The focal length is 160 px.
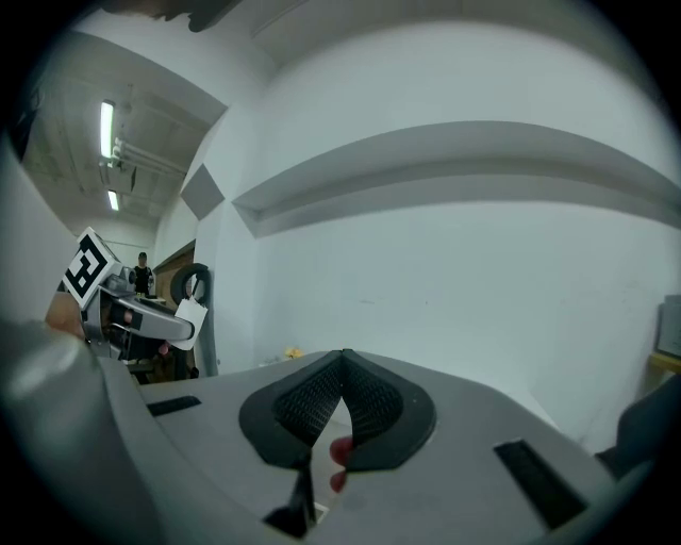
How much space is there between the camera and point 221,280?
0.59m

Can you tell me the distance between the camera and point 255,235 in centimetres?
74.7

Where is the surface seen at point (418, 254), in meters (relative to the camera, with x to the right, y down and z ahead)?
(0.217, -0.048, 0.428)

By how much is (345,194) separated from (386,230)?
0.21 m

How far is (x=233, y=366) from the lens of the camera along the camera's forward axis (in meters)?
0.60

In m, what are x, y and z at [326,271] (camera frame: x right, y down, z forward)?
(-0.055, 0.000, 0.554)

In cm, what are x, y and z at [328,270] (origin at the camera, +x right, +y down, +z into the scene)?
(-4.7, -0.4, 54.9)

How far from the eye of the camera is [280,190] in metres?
0.59

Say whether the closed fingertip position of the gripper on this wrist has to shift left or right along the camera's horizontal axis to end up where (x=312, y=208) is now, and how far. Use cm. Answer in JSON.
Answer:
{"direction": "left", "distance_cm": 11.0}

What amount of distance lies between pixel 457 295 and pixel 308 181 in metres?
0.61

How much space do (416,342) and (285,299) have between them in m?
0.49

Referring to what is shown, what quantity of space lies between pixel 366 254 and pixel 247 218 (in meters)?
0.62

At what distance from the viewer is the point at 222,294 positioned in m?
0.60

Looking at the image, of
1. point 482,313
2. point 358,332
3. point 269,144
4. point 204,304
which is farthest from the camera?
point 204,304

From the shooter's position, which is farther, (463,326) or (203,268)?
(203,268)

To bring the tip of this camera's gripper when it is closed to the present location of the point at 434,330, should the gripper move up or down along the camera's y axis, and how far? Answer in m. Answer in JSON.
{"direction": "down", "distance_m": 0.107}

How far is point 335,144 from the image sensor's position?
38.9 centimetres

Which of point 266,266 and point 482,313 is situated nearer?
point 482,313

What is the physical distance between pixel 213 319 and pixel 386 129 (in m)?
0.89

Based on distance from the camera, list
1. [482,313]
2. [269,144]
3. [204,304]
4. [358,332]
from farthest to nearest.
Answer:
[204,304]
[269,144]
[358,332]
[482,313]

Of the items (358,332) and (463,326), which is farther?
(358,332)

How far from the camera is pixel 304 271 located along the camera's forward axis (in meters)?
0.59

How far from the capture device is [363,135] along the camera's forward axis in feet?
1.16

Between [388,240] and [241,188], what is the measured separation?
0.65 m

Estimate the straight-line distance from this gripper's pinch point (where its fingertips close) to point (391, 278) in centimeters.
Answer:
38.3

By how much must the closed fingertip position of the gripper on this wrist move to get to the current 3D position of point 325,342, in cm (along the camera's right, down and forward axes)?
(-5.1, 19.1, 42.4)

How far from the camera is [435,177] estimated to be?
415 mm
